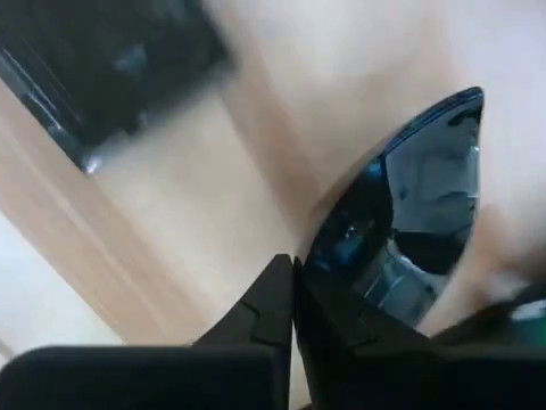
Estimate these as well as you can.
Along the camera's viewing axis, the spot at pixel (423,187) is 11.1 cm out.
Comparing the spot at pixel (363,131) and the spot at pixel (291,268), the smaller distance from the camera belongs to the spot at pixel (291,268).
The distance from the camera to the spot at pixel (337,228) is 10.6 cm.
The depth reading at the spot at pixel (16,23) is 10.6 cm.
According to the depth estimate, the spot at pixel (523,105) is 15.1 cm from the camera.
